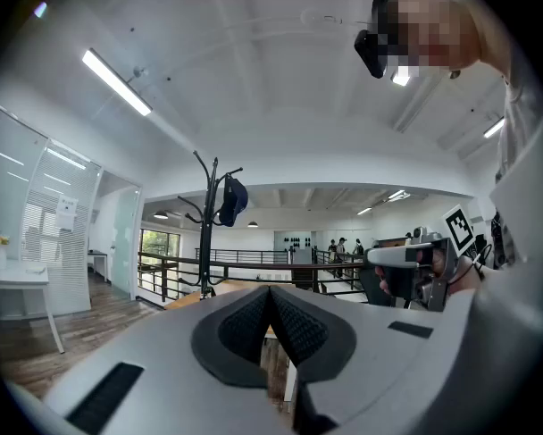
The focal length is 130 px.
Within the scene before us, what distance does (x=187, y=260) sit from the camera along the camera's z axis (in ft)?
6.324

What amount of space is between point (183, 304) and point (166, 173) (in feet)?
8.872

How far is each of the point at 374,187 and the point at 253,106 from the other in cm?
258.3

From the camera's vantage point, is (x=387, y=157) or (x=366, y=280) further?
(x=387, y=157)

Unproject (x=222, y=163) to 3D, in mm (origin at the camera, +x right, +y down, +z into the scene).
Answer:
(-846, -940, 2184)

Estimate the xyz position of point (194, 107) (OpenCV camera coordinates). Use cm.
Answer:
(-145.5, -210.1, 192.5)

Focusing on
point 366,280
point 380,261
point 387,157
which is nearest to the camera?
point 380,261

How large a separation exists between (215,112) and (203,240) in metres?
2.754

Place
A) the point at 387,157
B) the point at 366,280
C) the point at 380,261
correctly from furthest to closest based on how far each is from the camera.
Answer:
the point at 387,157 > the point at 366,280 > the point at 380,261

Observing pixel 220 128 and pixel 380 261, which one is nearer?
pixel 380 261

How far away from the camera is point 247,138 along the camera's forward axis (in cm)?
225.8

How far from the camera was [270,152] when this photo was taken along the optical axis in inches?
83.67

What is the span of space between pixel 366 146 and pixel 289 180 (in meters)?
1.614

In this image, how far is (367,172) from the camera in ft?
6.045

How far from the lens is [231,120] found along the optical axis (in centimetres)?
234.0

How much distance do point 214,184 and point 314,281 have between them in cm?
166.1

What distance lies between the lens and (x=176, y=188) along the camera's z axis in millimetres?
2194

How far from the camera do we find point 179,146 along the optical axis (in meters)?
2.441

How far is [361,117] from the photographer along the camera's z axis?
203.8 centimetres

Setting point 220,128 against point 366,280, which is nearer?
point 366,280

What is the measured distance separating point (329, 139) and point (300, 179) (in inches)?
39.10

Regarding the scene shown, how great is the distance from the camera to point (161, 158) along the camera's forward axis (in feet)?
7.903

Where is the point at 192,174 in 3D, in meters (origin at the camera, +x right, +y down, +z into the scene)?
(-1.459, -0.801, 2.220)
